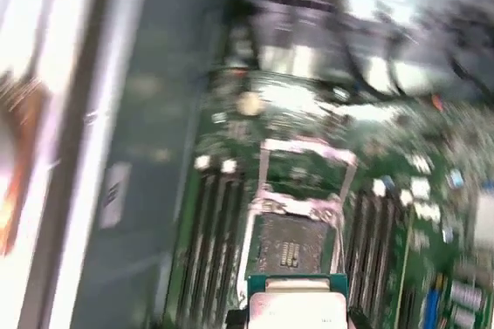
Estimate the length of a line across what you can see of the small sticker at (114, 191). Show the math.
Actual size ≈ 3.2 cm
Opposite edges: (108, 227), (120, 162)
Size in the image = √((120 − 108)² + (227 − 162)²) = 66 px
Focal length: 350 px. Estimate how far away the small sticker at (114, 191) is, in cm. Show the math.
Distance = focal length × actual size / size in the image = 350 × 3.2 / 66 = 17.0 cm
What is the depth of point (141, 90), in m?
0.17
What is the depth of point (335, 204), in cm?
27.4
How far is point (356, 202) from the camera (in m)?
0.27
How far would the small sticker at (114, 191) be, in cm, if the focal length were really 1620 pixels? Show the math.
Distance = focal length × actual size / size in the image = 1620 × 3.2 / 66 = 78.5 cm
